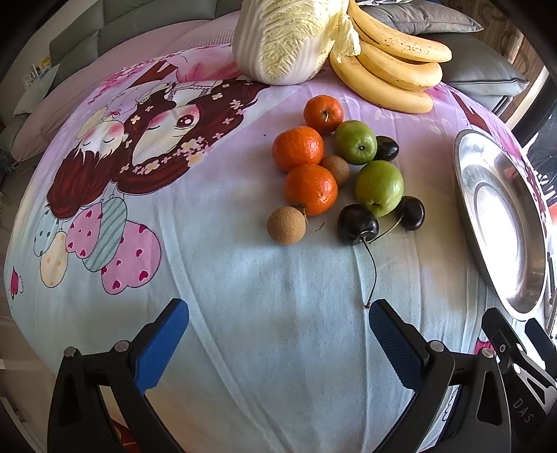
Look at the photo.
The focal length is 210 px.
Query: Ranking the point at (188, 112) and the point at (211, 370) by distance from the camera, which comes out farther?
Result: the point at (188, 112)
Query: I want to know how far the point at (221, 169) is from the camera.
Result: 0.170 m
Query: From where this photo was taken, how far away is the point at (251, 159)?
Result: 0.173 m
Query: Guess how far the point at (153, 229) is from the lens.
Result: 0.152 m
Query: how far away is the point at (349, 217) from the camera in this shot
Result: 0.140 m
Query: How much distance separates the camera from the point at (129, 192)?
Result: 0.165 m
